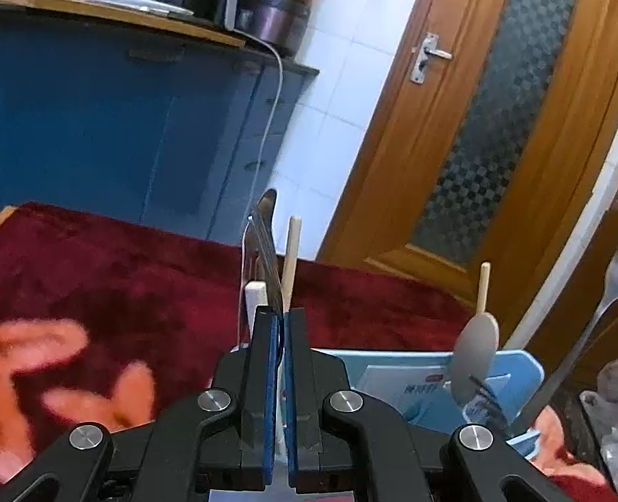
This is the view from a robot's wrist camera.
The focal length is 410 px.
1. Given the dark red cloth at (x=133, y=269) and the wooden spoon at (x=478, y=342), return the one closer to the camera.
The wooden spoon
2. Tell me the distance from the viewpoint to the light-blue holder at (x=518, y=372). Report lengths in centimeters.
~23.6 cm
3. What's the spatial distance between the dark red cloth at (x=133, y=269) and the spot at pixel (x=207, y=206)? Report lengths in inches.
~36.0 in
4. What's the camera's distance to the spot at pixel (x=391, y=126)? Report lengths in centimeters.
~133.9 cm
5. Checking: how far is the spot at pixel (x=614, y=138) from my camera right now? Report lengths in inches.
~45.3 in
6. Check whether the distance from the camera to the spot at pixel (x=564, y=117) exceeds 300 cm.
No
